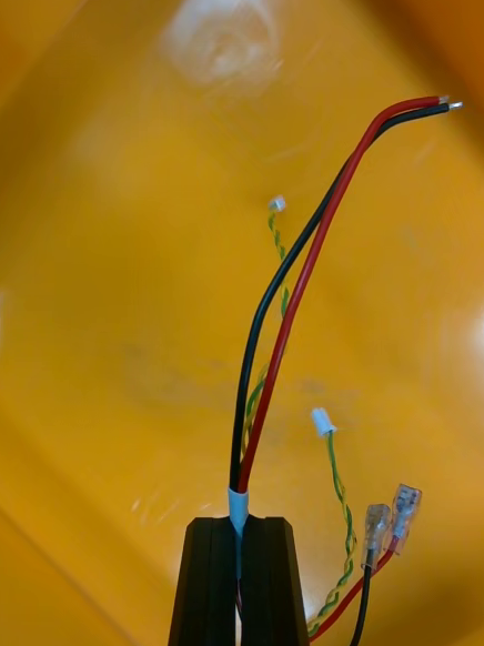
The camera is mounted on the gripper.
Q1. Is the spot at pixel (308,182) nearer than 0.077 metres to the camera or not?
A. No
B. Yes
A1. A.

Q2. The spot at pixel (122,432) — depth?
A. 0.319 metres
B. 0.192 metres
A2. B.

Q3. Compute the depth of the spot at pixel (279,89) in camera coordinates.
A. 0.049 metres
B. 0.273 metres
C. 0.087 metres
D. 0.154 metres
A3. D.

Q4. Estimate the camera's range to the spot at pixel (399,274).
A. 0.077 metres
B. 0.351 metres
C. 0.165 metres
D. 0.036 metres
A4. C.

Q5. how far apart the spot at pixel (399,274) and the spot at pixel (44,426)
A. 0.163 metres
B. 0.285 metres
A5. A.

Q6. Range to the spot at pixel (252,382)?
A. 0.180 metres
B. 0.084 metres
A6. A.

Q7. Q: distance between the spot at pixel (89,271) and the spot at pixel (122,432)?
A. 0.142 metres
B. 0.071 metres
A7. B.

Q8. From where this photo was taken, how far away is the spot at pixel (89,271)?
A. 0.089 metres
B. 0.177 metres
C. 0.023 metres
D. 0.045 metres
A8. B.

